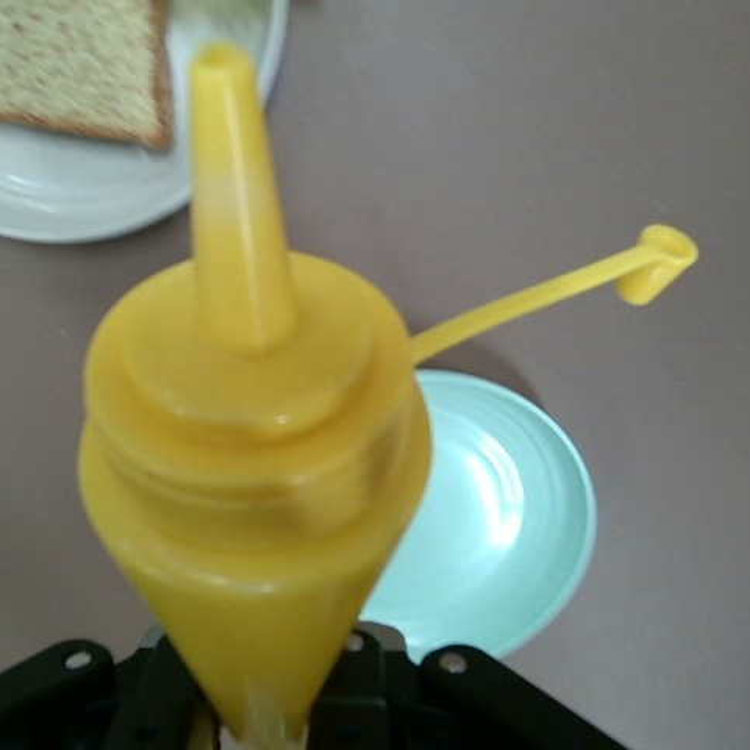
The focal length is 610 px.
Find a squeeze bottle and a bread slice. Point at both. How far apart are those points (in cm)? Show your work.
Squeeze bottle: pixel (255, 441), depth ≈ 7.9 cm
Bread slice: pixel (67, 66), depth ≈ 23.7 cm
Gap in the image plane ≈ 16.1 cm
Depth gap = 23.7 - 7.9 = 15.8 cm
Distance = sqrt(gap in the image plane^2 + depth gap^2) = sqrt(16.1^2 + 15.8^2) = 22.6 cm
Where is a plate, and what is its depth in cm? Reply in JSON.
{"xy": [13, 180], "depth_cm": 26.8}
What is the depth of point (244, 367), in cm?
8.1
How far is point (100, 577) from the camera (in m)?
0.36
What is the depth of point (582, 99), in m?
0.27
